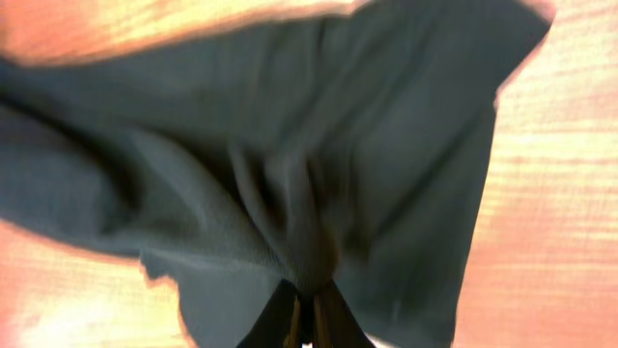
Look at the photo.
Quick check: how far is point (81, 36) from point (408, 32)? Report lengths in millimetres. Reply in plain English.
Measured in 3D, the distance from point (81, 36) to point (408, 32) is 275 millimetres.
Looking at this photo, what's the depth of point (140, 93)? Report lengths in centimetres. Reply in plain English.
Seen from the camera, point (140, 93) lies at a depth of 25.8 centimetres.
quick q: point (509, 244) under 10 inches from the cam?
yes
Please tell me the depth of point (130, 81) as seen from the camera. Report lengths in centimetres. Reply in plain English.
From the viewpoint of this photo, point (130, 81) is 25.9 centimetres away.
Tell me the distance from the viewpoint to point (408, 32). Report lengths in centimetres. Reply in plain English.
From where the picture was taken, point (408, 32) is about 19.8 centimetres away.
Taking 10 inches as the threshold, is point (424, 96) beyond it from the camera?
no
